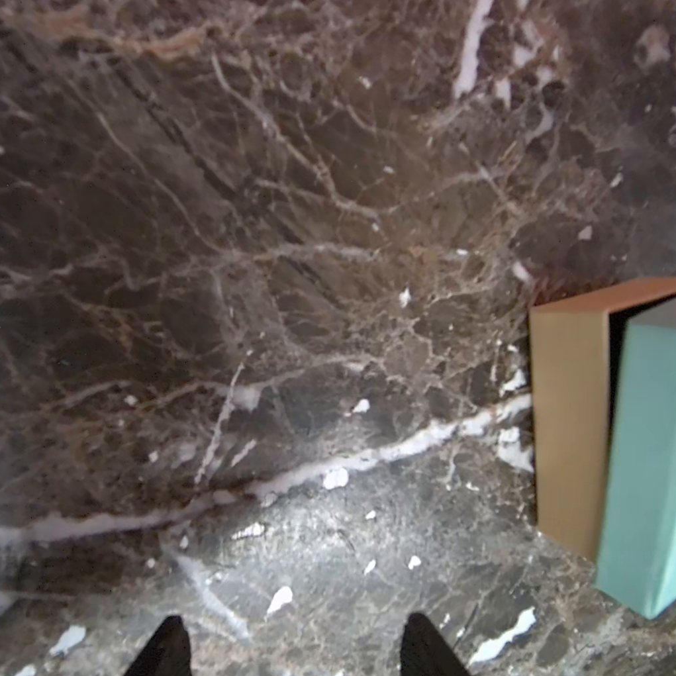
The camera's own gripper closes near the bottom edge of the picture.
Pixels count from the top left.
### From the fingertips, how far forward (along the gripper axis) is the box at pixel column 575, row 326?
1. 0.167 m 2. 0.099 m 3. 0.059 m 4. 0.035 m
3.

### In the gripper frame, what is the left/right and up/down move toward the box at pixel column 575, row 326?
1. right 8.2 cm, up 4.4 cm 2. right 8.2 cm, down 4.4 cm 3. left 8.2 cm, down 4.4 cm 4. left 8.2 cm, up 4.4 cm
1.

